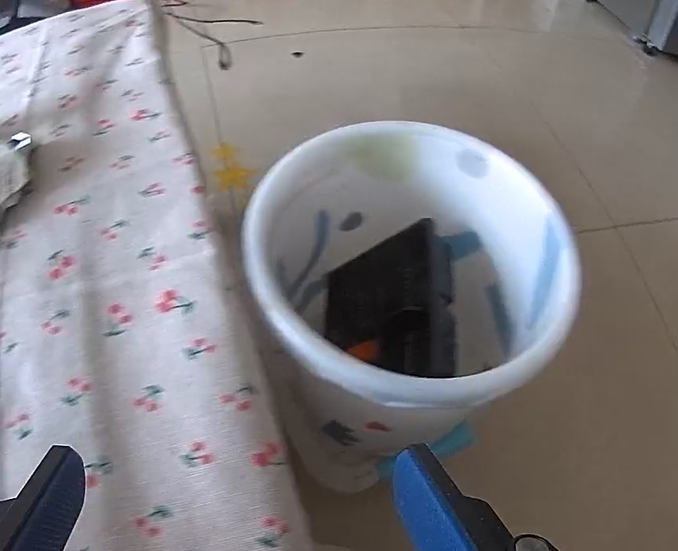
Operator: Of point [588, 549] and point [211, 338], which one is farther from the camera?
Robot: point [588, 549]
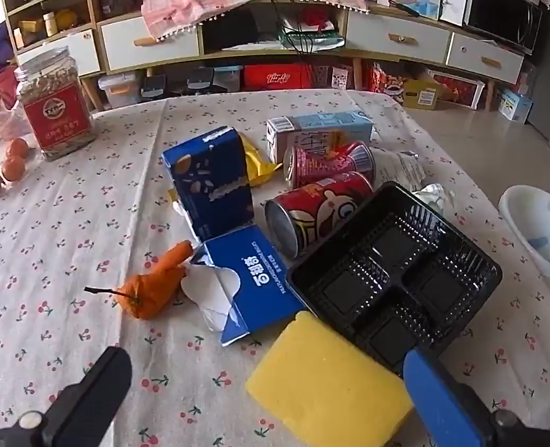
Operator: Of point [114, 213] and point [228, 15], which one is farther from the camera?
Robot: point [228, 15]
